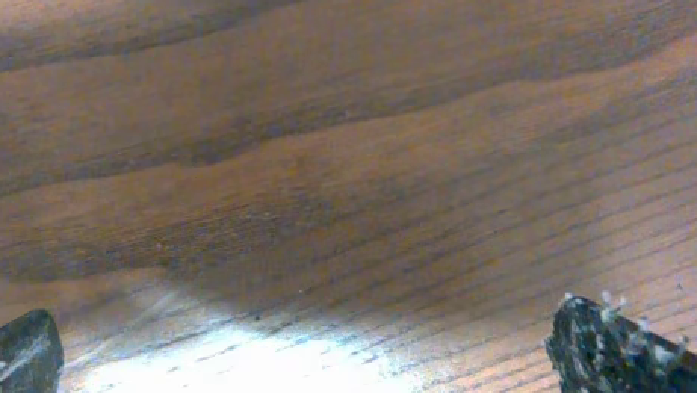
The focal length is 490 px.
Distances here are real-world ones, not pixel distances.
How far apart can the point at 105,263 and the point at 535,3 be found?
4.42 inches

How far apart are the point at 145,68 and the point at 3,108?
1.19 inches

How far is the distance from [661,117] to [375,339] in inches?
3.41

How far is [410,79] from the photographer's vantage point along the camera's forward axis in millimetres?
111

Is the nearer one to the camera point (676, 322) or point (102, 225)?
point (102, 225)

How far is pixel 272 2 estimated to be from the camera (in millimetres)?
102

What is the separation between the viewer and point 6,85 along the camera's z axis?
0.093m

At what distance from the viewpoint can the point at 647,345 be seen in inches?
3.17

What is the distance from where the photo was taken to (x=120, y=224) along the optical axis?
10.1 centimetres

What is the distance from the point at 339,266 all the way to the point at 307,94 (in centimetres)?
3.9

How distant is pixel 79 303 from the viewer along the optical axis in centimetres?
10.1

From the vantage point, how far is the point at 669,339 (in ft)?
0.435

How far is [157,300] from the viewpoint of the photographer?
10.4 cm

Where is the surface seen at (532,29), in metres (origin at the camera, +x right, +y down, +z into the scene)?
(0.042, -0.038, 0.115)

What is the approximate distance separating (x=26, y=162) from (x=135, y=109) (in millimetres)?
25

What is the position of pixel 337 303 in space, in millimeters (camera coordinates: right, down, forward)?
(-3, 24, 113)

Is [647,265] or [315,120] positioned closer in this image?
[315,120]

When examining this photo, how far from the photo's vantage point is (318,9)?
105 mm

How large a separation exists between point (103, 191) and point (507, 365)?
10.2cm

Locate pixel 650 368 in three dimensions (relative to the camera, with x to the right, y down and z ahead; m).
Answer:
(0.043, 0.024, 0.075)
